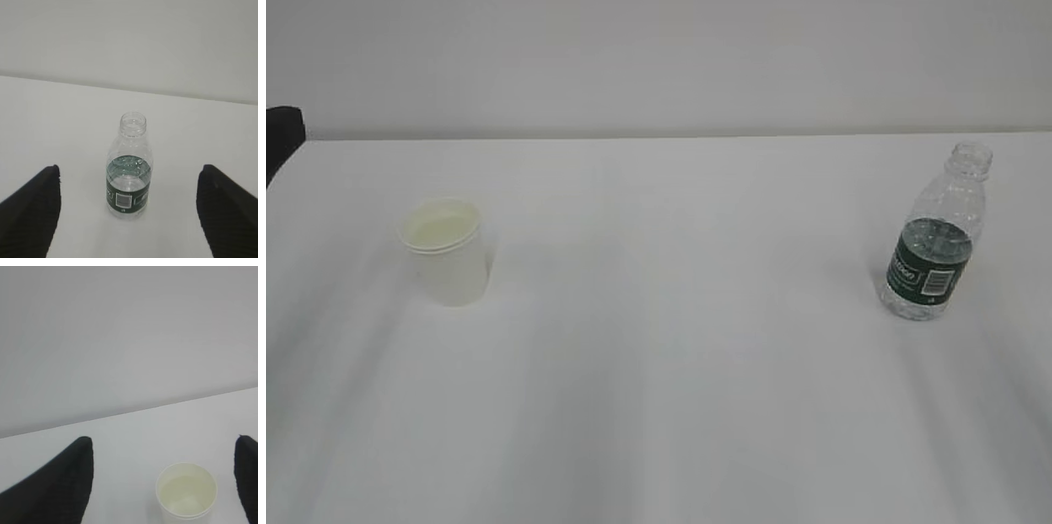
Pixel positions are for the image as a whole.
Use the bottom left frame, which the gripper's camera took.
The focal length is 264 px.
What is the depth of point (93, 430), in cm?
53.7
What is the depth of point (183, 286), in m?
0.464
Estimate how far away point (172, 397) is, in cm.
61.7
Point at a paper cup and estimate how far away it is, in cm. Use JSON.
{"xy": [186, 489], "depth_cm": 36.2}
